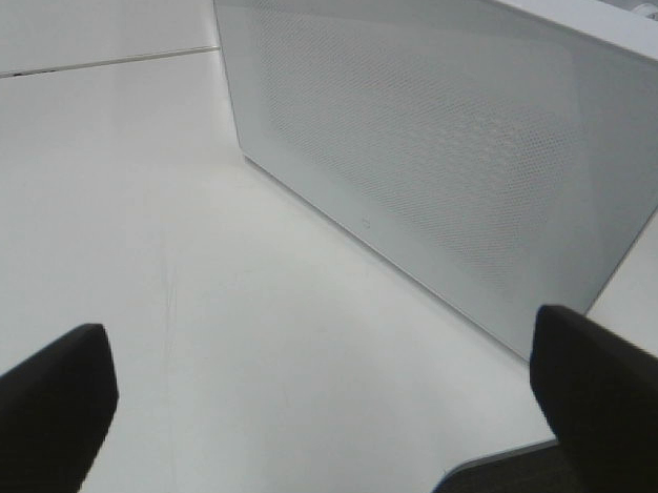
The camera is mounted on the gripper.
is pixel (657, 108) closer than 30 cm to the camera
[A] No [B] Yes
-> B
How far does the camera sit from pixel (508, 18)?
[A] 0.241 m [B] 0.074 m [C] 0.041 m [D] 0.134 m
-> A
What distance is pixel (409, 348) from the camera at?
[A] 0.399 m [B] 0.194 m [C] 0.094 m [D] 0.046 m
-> A
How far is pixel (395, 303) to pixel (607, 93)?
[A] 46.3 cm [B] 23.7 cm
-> B
